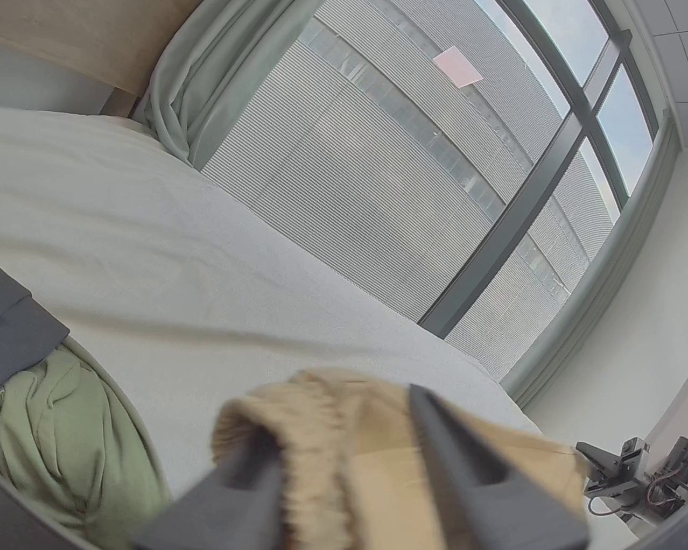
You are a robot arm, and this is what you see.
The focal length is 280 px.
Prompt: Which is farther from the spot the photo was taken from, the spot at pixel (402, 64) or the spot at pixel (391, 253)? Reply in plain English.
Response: The spot at pixel (391, 253) is farther.

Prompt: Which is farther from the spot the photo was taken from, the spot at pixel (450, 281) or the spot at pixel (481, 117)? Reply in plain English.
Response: The spot at pixel (450, 281) is farther.

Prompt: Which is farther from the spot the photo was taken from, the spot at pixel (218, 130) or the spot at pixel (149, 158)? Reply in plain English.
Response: The spot at pixel (218, 130) is farther.

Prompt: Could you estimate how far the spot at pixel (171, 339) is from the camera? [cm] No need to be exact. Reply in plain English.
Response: It's about 26 centimeters away.

